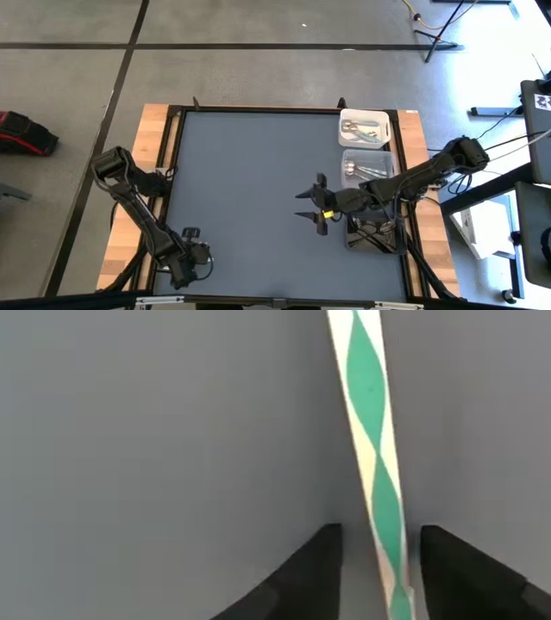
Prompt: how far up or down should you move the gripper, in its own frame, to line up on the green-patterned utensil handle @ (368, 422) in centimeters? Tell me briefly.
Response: Looks like 3.5 cm up.

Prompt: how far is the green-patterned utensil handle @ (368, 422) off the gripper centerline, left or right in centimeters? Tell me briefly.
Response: 0.4 cm to the left to line up with the green-patterned utensil handle @ (368, 422).

